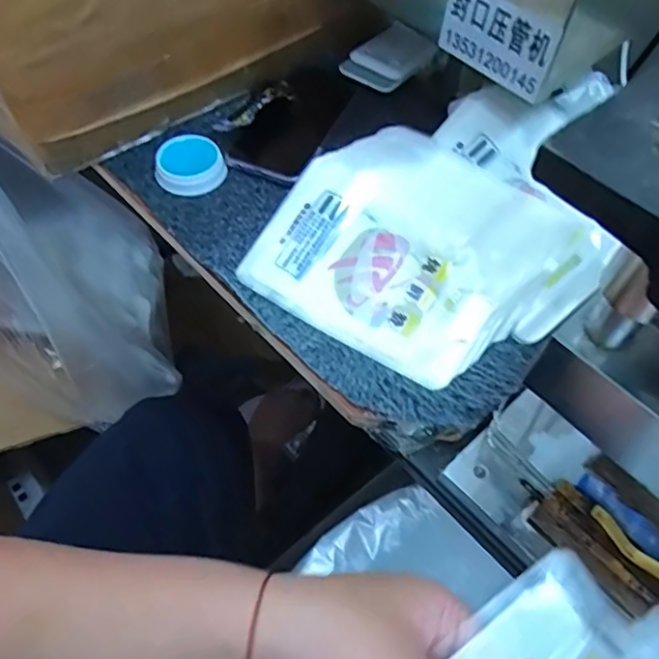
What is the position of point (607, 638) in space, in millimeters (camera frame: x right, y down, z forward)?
(139, 154, 298)

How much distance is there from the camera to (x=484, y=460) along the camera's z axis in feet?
1.342

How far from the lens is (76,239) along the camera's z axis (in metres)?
0.772

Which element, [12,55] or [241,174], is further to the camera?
[241,174]

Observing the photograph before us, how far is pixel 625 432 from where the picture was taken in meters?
0.291

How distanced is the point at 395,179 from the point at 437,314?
0.413ft

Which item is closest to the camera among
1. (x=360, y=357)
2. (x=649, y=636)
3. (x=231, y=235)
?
(x=649, y=636)

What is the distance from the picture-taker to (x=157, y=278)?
2.762 feet

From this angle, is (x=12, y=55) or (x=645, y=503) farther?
(x=12, y=55)

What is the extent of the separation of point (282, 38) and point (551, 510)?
474 mm

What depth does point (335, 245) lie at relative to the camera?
0.477 meters

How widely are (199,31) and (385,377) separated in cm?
33.6

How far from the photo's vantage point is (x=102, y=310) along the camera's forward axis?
0.832 metres

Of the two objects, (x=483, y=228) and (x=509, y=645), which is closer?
(x=509, y=645)

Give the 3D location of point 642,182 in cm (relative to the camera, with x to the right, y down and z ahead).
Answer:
(8.9, -4.2, 16.9)

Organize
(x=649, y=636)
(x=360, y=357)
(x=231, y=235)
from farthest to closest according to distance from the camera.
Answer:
1. (x=231, y=235)
2. (x=360, y=357)
3. (x=649, y=636)

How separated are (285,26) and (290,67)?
0.050 meters

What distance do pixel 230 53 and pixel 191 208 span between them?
0.149 meters

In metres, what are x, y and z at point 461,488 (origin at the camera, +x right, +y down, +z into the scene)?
(0.090, 0.108, 0.406)

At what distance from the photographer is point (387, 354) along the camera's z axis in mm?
449

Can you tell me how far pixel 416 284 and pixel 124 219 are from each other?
0.478m

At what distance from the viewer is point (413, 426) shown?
42.3 centimetres

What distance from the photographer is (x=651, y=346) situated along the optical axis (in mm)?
256
